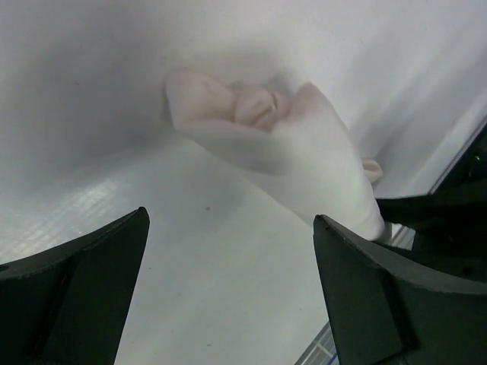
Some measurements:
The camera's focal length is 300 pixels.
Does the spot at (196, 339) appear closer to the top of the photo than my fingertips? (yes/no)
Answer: No
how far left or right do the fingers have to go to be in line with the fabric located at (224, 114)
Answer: Left by 0.007 metres
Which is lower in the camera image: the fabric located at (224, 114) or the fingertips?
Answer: The fingertips
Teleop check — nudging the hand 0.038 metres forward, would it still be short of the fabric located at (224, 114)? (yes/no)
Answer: Yes
